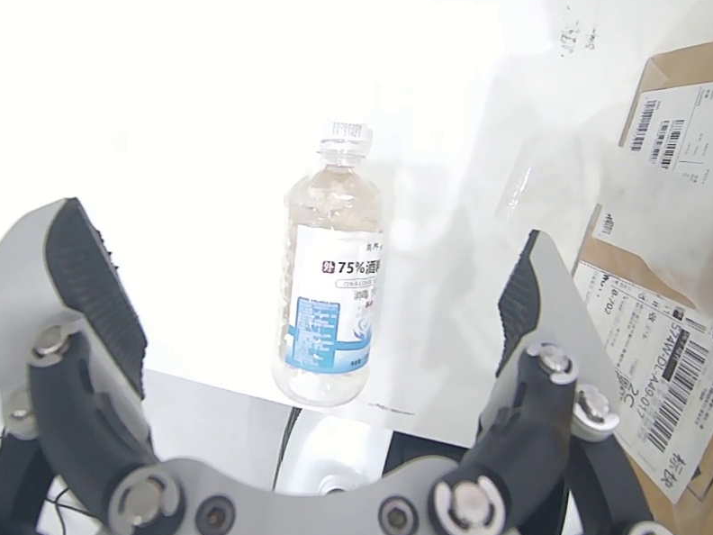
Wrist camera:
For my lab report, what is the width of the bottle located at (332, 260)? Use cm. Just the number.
6
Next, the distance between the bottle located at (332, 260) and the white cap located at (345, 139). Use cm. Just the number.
7
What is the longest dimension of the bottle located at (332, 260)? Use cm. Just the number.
18
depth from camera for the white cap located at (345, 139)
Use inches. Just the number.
10
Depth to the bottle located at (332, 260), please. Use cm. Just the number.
25
